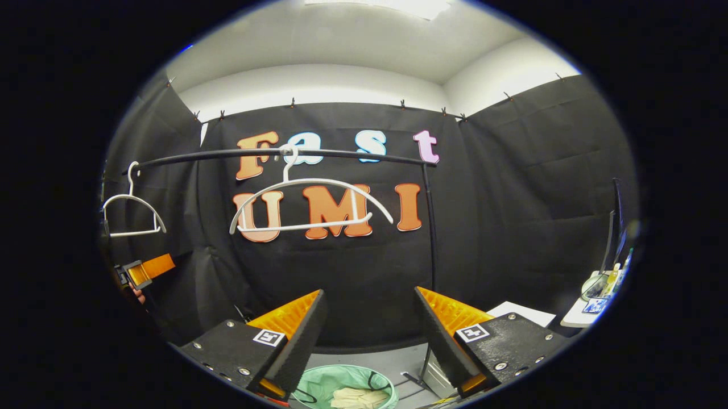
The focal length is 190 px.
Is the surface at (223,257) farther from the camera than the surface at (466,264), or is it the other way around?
The surface at (466,264)

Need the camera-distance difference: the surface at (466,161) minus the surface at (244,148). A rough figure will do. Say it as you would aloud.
Twenty-eight centimetres

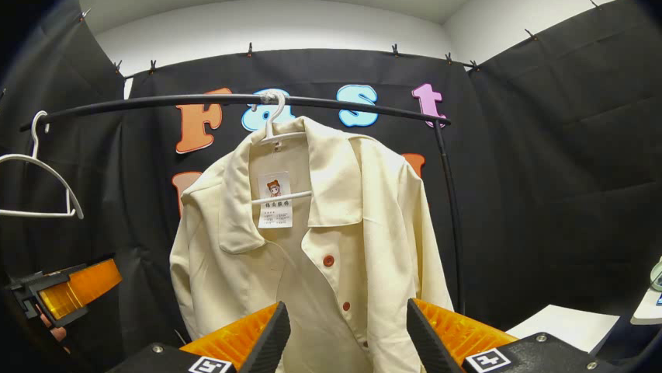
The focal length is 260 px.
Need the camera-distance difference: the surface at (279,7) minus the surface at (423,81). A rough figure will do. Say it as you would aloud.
Thirty-five centimetres

